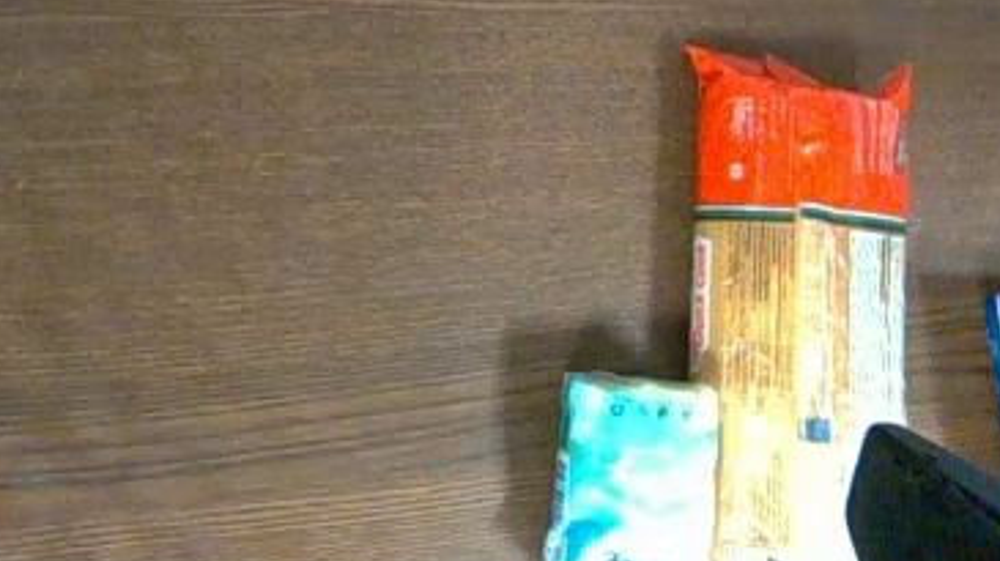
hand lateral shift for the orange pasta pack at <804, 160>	14 cm to the right.
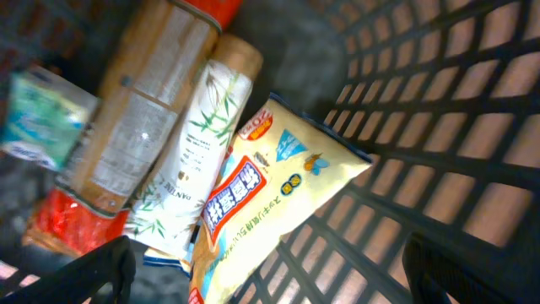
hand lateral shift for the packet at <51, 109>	17 cm to the left.
